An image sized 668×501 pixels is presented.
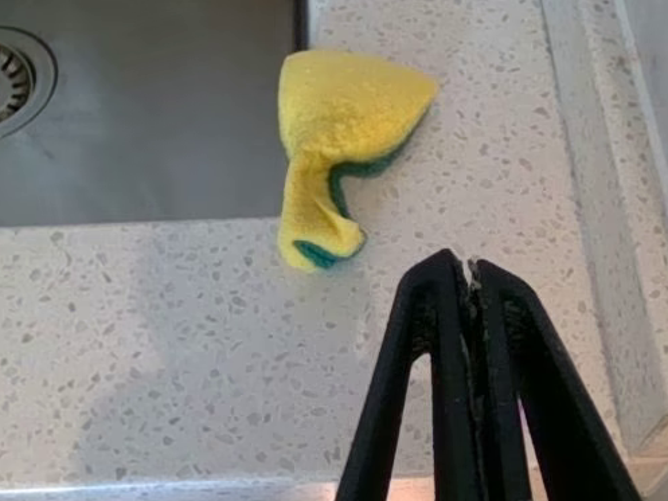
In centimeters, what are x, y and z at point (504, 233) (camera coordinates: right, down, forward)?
(6.7, -0.6, 33.9)

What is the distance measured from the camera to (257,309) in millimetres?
324

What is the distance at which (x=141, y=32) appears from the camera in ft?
2.163

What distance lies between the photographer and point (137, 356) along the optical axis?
31.6 centimetres

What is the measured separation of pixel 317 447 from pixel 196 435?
4.2cm

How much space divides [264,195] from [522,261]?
0.889ft

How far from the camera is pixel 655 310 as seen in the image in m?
0.292

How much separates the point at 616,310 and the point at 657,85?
90 millimetres

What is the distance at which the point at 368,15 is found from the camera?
1.359 ft

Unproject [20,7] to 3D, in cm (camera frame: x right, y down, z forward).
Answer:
(-23.3, -18.1, 68.2)

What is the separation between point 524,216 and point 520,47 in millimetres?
96

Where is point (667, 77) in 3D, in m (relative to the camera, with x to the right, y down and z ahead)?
(0.125, -0.064, 0.322)

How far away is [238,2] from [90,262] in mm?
384

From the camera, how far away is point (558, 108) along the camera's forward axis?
0.377 meters

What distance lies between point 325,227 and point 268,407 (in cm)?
6.8

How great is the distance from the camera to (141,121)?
0.610 metres

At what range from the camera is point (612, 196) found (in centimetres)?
32.6

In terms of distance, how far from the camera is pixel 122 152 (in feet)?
1.958
